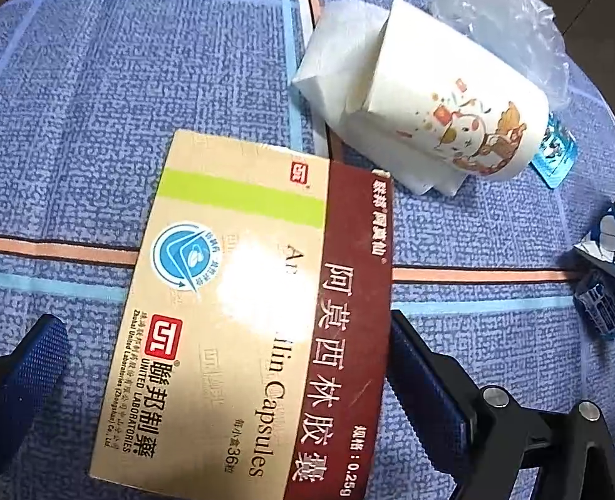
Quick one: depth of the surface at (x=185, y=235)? 12.0 centimeters.
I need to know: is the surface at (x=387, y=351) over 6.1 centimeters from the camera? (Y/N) Y.
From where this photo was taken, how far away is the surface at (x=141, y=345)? 10.6 centimeters.
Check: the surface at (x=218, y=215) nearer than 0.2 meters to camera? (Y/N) Y.
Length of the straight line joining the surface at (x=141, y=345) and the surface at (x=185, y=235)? 3.8 centimeters.
